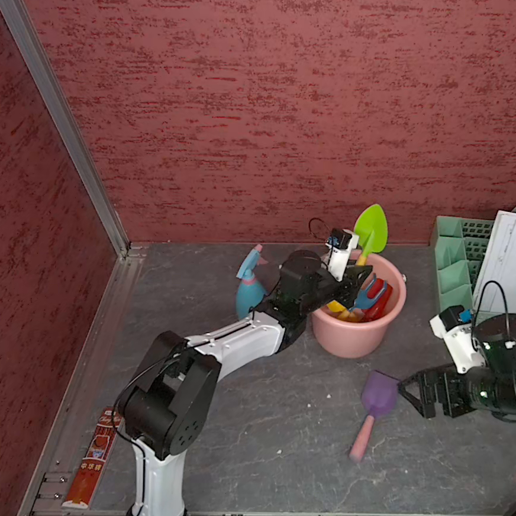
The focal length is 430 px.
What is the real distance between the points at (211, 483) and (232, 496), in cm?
4.9
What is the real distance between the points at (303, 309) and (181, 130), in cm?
54.0
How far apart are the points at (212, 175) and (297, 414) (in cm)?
62.1
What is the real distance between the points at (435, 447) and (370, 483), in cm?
15.8
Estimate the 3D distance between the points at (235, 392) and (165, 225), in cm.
54.3
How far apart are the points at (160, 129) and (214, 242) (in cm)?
35.2
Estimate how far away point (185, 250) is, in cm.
121.8
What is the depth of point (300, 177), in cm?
108.8
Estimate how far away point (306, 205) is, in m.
1.16
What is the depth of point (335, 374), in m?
0.99
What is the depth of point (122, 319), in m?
1.09
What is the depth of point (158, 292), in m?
1.13
